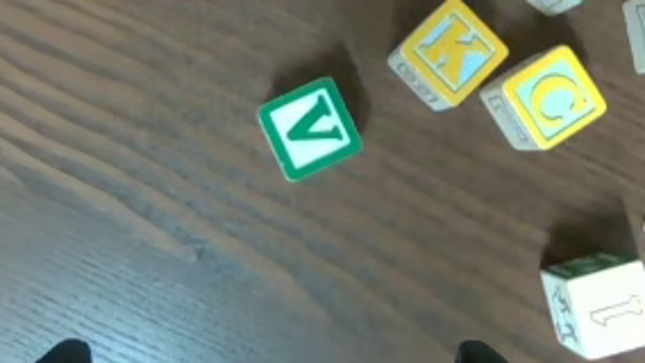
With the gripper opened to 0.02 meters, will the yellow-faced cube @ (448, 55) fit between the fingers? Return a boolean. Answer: false
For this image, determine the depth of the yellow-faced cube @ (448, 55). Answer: about 27.1 centimeters
